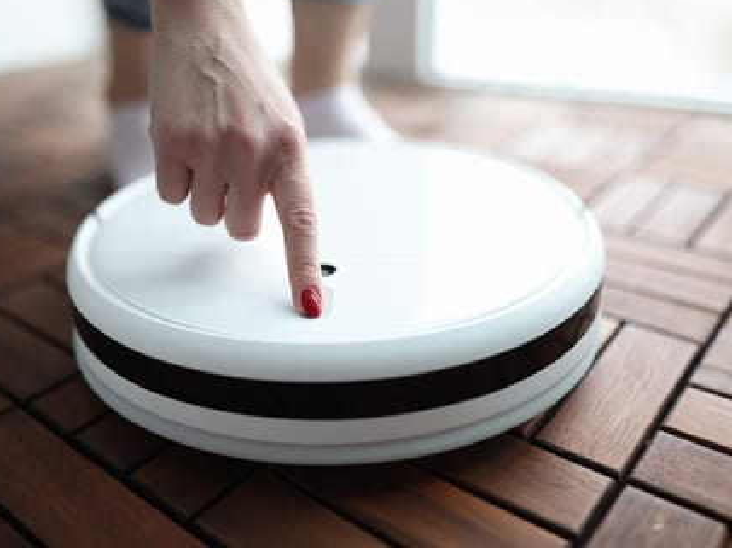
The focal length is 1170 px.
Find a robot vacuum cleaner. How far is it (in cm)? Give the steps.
Pixel: (386, 325)
Endpoints: (74, 335), (601, 279)
Apparent size = sqrt((601 - 74)**2 + (335 - 279)**2) = 530 px
Physical size ~ 34.5 cm
Depth = focal length * physical size / apparent size = 1170 * 34.5 / 530 = 76.2 cm
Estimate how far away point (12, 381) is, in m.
0.868
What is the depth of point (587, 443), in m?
0.762
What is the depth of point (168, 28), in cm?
77.1
